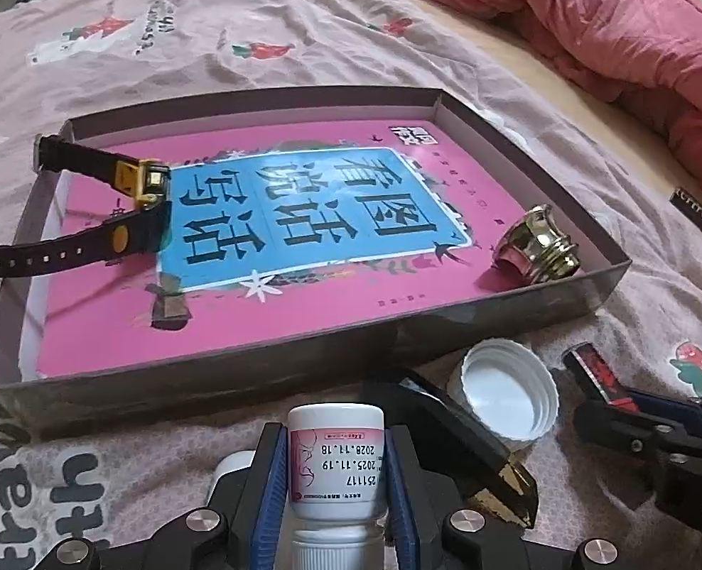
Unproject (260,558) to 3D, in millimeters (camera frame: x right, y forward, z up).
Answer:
(-17, 69, -51)

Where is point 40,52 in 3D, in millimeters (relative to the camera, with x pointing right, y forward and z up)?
(-398, 408, 317)

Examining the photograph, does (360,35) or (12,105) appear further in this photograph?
(360,35)

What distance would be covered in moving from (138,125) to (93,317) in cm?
17.0

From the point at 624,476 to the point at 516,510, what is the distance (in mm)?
71

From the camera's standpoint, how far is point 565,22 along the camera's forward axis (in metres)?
0.63

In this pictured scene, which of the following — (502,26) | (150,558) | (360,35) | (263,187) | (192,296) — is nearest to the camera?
(150,558)

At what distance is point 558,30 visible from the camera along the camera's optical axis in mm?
659

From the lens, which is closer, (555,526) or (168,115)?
(555,526)

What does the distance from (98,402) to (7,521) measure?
0.06 metres

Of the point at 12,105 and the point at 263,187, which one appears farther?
the point at 12,105

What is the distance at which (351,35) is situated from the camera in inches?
20.83

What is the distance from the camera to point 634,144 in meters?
0.52

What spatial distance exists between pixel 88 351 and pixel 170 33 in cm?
46.8

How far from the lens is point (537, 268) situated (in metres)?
0.20

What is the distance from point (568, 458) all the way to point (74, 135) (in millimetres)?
358

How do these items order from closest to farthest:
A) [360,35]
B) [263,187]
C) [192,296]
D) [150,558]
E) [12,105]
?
[150,558]
[192,296]
[263,187]
[12,105]
[360,35]

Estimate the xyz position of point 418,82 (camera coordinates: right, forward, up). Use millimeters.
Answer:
(68, 409, 206)

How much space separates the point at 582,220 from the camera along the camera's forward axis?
0.24m

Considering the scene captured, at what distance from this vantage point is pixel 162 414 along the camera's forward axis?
14.6 cm

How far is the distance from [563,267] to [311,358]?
131 millimetres

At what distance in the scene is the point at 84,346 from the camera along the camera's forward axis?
0.16 metres

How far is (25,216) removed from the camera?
17.3 centimetres
